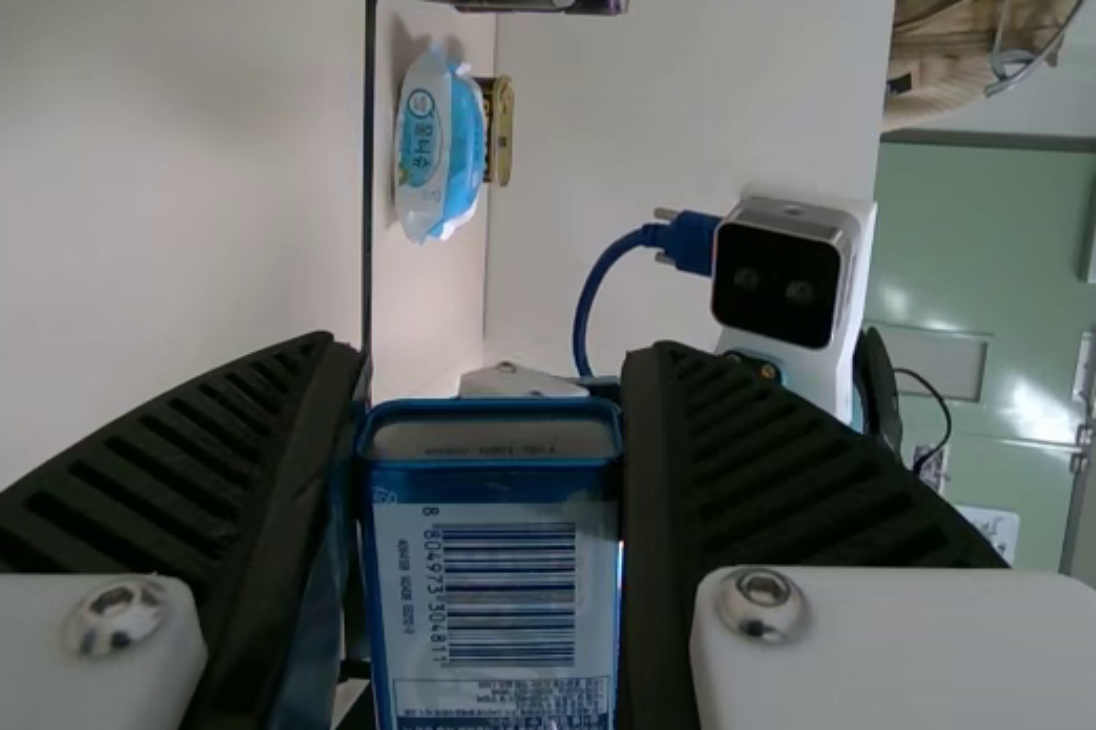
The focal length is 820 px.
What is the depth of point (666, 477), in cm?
8.9
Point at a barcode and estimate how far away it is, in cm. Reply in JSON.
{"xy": [511, 571], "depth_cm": 10.9}
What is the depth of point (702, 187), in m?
0.837
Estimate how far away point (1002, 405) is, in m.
2.614
